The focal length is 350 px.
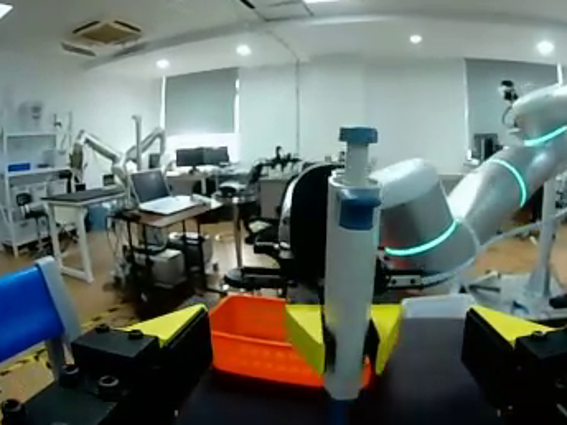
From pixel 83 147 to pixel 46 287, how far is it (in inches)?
105.72

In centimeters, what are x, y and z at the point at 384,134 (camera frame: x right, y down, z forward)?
(149.0, -115.5, 493.3)

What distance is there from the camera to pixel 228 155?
5.75 m

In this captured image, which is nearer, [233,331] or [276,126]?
[233,331]

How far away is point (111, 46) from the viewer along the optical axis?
4.17 m

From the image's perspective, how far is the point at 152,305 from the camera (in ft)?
7.97

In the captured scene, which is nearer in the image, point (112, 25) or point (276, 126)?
point (112, 25)

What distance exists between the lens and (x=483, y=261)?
9.831ft

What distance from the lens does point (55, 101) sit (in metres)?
4.17

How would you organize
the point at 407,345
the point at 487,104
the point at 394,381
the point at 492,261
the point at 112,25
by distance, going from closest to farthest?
the point at 394,381, the point at 407,345, the point at 492,261, the point at 112,25, the point at 487,104

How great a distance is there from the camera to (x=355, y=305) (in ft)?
0.54

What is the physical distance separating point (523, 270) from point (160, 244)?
10.766ft

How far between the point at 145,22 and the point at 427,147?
13.863 feet

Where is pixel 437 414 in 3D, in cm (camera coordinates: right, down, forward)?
(20.7, 29.8, 40.8)

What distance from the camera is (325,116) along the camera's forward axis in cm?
512.6

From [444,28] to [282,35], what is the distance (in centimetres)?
195.8

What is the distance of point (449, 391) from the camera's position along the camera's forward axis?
17.91 inches

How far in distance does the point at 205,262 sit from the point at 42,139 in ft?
10.64

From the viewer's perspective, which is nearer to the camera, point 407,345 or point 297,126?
point 407,345

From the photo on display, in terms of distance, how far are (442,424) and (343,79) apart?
514.6cm

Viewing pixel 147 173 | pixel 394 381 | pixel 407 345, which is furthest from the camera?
pixel 147 173

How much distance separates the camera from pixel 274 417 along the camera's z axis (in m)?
0.44

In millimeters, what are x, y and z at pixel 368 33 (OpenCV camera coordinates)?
(981, -2161, 3744)
